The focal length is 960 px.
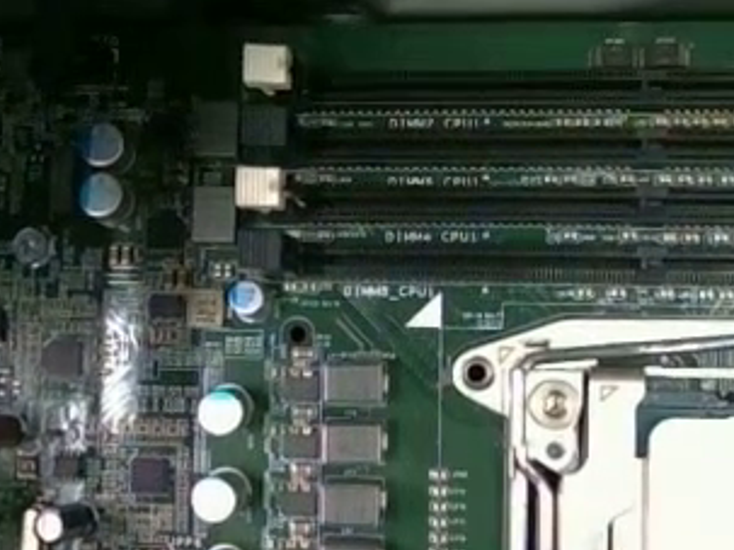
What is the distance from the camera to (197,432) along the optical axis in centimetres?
16.6

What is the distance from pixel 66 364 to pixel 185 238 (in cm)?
3.0

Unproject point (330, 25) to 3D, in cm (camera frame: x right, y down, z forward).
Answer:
(-0.6, -4.4, 17.1)

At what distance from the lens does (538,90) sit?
168 millimetres

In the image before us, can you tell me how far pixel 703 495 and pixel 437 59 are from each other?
0.086 meters

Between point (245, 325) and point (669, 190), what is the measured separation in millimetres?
77

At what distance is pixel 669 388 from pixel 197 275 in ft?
0.272

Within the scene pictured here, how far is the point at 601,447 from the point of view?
0.158m

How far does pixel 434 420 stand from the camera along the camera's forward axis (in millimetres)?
165

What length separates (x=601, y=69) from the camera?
0.167 m

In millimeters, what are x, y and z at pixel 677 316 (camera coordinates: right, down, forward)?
(53, 7, 164)

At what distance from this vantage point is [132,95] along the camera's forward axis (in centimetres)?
17.3

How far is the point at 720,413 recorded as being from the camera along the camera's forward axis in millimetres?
157

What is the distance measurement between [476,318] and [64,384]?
2.87 inches

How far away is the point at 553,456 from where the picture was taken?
0.160 metres

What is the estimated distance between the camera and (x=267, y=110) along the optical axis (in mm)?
157

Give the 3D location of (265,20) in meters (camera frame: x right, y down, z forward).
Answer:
(-0.018, -0.045, 0.172)
